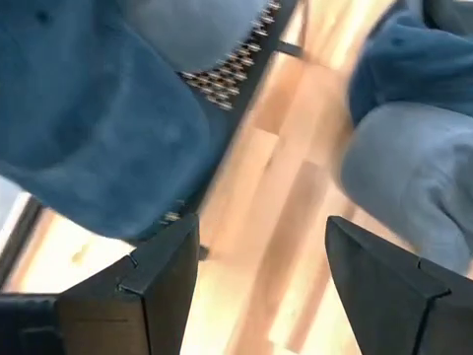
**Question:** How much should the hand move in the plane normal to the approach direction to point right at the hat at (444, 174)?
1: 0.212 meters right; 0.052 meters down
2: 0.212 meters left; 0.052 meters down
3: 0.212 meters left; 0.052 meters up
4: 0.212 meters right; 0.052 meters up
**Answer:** 1: 0.212 meters right; 0.052 meters down

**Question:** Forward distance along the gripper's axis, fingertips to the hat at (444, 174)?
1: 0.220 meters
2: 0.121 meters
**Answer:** 1: 0.220 meters

